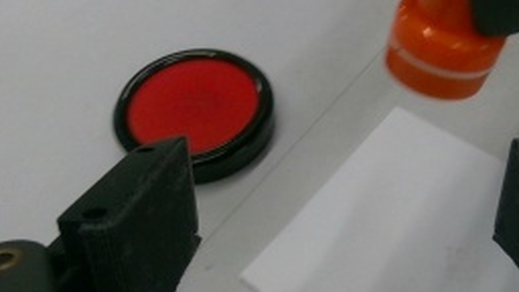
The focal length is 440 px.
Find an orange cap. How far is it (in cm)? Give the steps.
Position in the image: (442, 57)
Edges: (398, 7), (496, 56)
Apparent size = sqrt((496 - 398)**2 + (56 - 7)**2) = 110 px
True size ~ 2.4 cm
Depth = focal length * true size / apparent size = 440 * 2.4 / 110 = 9.6 cm
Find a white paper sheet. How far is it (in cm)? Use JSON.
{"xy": [386, 268], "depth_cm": 16.1}
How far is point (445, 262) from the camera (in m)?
0.162
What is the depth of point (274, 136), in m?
0.194
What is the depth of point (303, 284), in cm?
15.8
